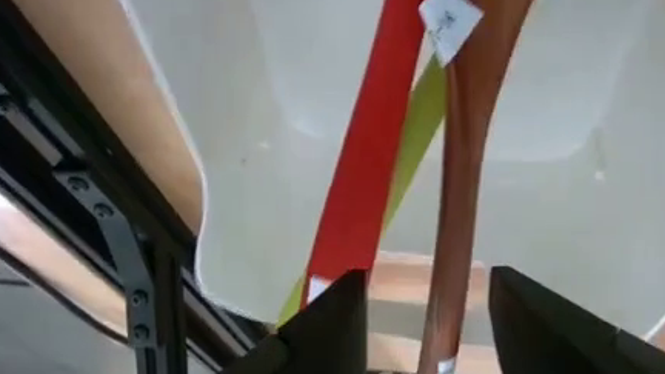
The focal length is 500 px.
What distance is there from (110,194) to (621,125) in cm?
24.6

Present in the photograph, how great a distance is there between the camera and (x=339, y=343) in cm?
7.3

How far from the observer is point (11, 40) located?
19.7cm

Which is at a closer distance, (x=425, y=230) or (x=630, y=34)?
(x=630, y=34)

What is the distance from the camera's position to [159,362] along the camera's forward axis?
318mm

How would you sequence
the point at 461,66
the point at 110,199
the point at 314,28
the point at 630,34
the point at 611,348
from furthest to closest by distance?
1. the point at 110,199
2. the point at 314,28
3. the point at 630,34
4. the point at 461,66
5. the point at 611,348

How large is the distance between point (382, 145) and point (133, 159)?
184 millimetres

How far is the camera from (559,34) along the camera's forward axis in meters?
0.163

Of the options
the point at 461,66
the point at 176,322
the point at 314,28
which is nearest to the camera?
the point at 461,66

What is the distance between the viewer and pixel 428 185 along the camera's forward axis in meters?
0.194

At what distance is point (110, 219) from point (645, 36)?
10.50 inches

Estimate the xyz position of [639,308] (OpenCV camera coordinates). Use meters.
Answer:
(0.098, 0.039, 0.149)

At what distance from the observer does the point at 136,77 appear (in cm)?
23.3

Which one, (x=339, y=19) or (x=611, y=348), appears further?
(x=339, y=19)

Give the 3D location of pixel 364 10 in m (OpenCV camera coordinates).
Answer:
(0.011, -0.062, 0.176)

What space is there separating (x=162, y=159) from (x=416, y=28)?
18.9 cm

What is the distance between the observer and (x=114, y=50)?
221 mm

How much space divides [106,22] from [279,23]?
0.245ft

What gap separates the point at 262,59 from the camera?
201mm

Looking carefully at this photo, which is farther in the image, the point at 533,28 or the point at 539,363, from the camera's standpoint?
the point at 533,28

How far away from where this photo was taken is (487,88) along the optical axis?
0.368 ft

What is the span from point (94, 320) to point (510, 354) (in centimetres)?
41.2

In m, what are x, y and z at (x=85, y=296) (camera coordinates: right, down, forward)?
(-0.185, 0.083, 0.390)
